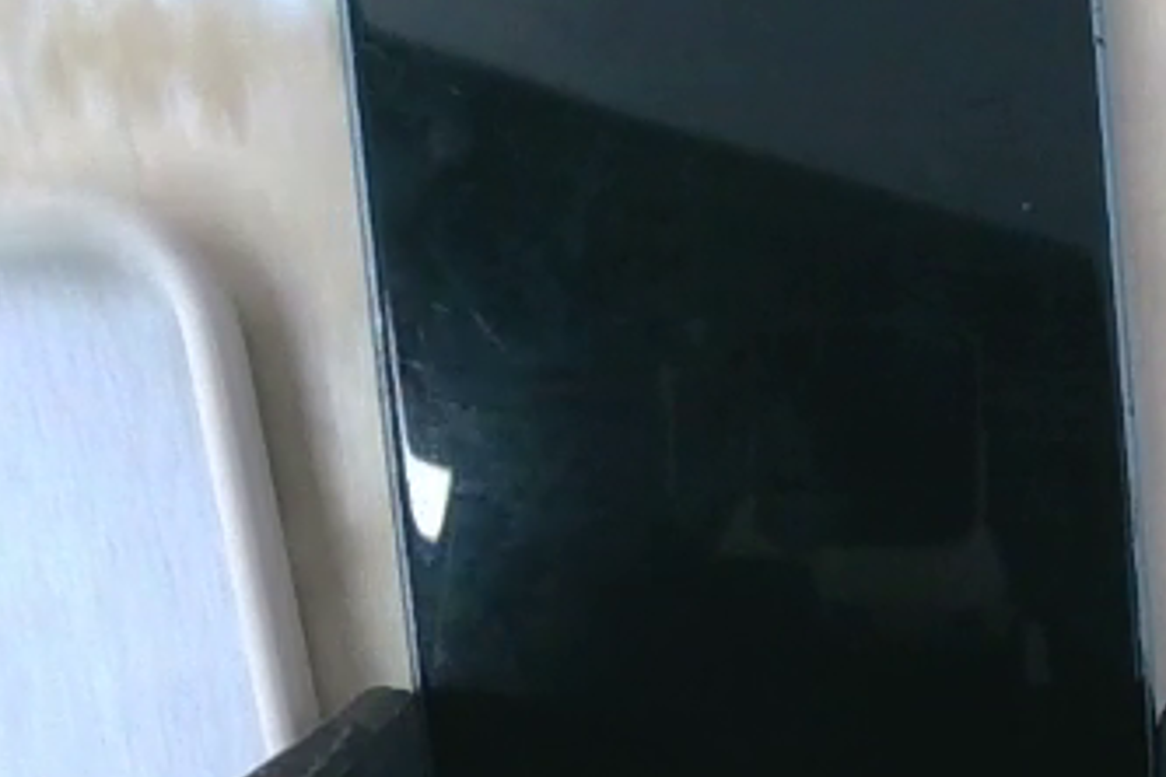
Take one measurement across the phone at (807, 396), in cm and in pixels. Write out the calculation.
Actual size ≈ 7.2 cm
Opposite edges: (391, 431), (1124, 370)
Size in the image = √((1124 − 391)² + (431 − 370)²) = 736 px
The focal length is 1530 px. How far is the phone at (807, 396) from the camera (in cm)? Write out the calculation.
Depth = focal length × actual size ÷ size in the image = 1530 × 7.2 ÷ 736 = 15.0 cm
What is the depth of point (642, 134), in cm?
14.7
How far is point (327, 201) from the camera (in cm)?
14.7
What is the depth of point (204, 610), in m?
0.149
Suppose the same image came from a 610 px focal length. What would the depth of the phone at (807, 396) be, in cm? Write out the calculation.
Depth = focal length × actual size ÷ size in the image = 610 × 7.2 ÷ 736 = 6.0 cm
